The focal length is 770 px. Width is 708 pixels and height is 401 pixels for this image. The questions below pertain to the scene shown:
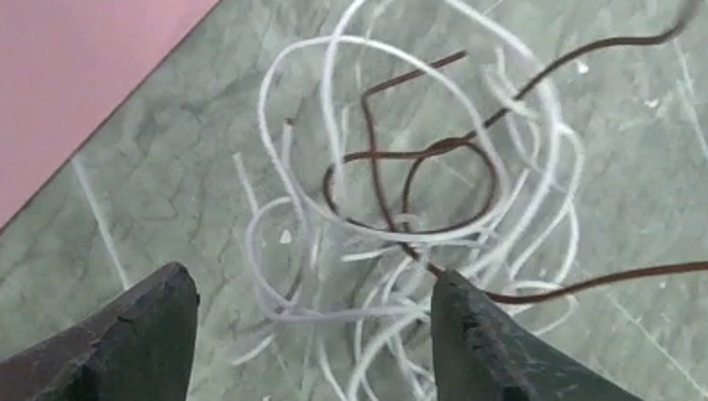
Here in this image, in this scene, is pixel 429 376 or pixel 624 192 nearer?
pixel 429 376

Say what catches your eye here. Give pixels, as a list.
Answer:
- thin brown cable [428,190]
- white cables [392,224]

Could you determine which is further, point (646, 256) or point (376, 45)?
point (646, 256)

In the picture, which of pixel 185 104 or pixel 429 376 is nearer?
pixel 185 104

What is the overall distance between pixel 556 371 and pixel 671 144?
0.781 feet

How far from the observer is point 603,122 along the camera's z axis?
0.959ft

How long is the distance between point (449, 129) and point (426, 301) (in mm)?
59

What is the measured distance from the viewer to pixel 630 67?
300 mm

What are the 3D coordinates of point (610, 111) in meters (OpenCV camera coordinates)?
(0.097, -0.034, 0.294)

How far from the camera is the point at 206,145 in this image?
228 mm

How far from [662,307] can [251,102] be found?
175 mm

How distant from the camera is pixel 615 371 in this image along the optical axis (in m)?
0.282

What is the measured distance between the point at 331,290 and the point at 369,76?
0.071 meters

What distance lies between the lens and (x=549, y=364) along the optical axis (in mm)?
97

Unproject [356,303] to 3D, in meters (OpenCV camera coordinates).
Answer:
(0.001, 0.032, 0.243)

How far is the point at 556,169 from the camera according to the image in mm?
281

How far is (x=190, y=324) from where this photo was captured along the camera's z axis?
14.6cm

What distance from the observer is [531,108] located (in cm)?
27.9
